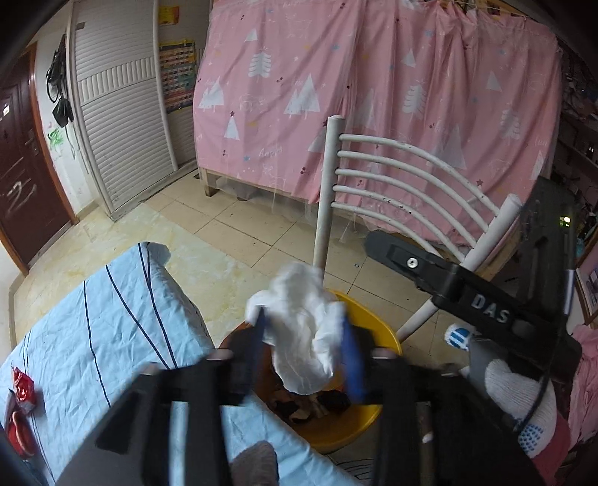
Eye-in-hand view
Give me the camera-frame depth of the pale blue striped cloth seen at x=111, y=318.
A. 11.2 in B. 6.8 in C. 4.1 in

B. 6.8 in

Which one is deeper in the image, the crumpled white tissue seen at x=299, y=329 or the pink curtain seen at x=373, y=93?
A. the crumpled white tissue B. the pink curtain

B. the pink curtain

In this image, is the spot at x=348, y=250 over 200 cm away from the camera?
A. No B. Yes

A. No

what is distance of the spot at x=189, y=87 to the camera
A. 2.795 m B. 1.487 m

B. 1.487 m

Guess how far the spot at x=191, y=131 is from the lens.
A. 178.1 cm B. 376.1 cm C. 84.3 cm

A. 178.1 cm

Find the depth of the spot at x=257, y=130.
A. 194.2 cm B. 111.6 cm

B. 111.6 cm

